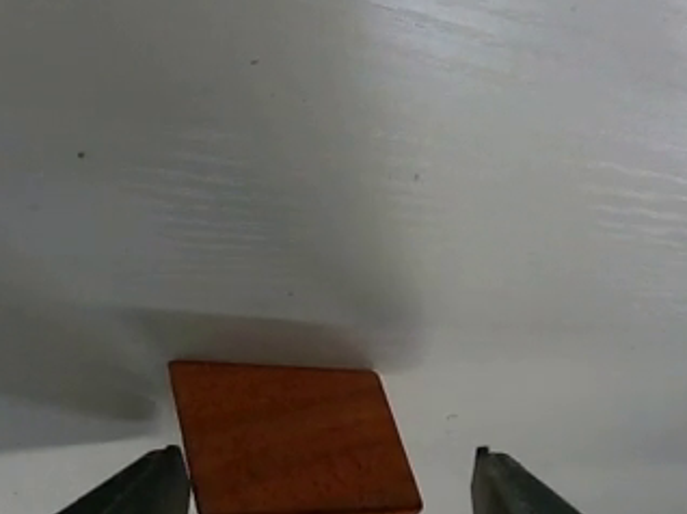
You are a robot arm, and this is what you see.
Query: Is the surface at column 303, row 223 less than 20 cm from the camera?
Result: yep
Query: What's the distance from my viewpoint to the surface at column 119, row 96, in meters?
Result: Approximately 0.097 m.
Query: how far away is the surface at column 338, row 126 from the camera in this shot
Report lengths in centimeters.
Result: Close to 10.9 cm.
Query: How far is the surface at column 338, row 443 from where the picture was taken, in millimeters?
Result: I'd say 143 mm.
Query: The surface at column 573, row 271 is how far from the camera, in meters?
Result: Approximately 0.151 m.
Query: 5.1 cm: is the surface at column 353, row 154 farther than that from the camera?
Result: yep
